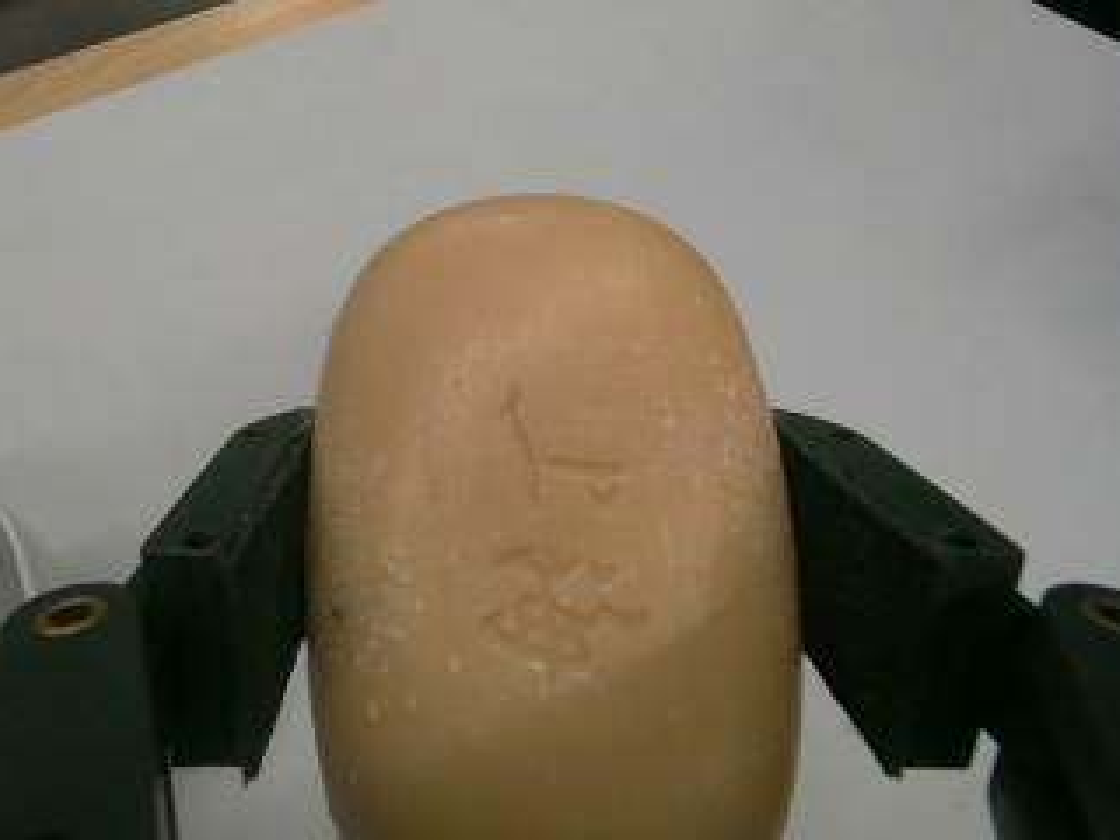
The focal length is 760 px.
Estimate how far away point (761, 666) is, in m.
0.07
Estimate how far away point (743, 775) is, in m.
0.07
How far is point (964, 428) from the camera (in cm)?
24.9
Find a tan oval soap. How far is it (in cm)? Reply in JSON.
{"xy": [554, 586], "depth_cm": 7.2}
